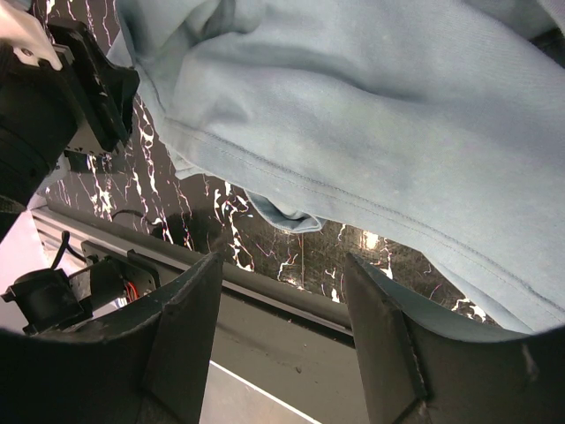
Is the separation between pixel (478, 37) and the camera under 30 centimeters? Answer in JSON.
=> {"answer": true}
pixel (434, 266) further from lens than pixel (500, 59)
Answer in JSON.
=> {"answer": true}
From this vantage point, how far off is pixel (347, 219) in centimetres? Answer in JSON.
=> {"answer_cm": 22.0}
